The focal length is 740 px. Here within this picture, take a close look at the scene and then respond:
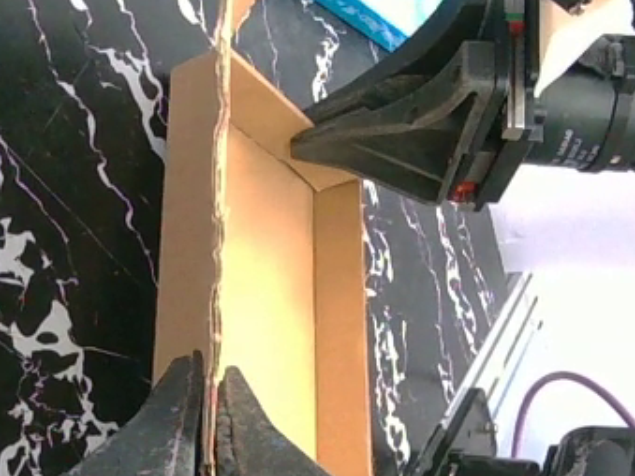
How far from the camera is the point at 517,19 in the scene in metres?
0.302

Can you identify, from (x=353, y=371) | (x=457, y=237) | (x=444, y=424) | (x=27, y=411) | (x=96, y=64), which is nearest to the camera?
(x=27, y=411)

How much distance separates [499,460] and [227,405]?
48.0 centimetres

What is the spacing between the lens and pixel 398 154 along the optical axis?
1.186 feet

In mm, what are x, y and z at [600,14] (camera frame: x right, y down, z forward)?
(98, -78, 279)

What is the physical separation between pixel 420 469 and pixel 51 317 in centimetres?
35.1

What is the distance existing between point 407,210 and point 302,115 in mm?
197

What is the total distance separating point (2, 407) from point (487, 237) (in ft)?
1.737

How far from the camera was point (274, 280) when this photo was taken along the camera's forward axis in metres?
0.368

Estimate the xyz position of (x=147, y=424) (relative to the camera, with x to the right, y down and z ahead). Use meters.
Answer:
(-0.025, 0.027, 0.103)

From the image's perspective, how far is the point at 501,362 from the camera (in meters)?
0.701

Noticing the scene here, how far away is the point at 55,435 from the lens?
0.850ft

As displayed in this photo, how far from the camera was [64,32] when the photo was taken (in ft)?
0.931

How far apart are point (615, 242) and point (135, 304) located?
1.831 feet

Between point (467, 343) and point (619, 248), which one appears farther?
point (619, 248)

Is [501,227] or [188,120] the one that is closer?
[188,120]

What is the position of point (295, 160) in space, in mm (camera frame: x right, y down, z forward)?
(-13, -41, 394)

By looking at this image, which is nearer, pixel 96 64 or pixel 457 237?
pixel 96 64

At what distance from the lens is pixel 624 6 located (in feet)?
0.908

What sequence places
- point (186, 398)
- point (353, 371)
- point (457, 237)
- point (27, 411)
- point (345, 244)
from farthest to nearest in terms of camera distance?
point (457, 237), point (345, 244), point (353, 371), point (27, 411), point (186, 398)

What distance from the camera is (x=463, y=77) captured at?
296 millimetres

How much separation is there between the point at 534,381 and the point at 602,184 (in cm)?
21.2

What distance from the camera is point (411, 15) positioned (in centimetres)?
52.5
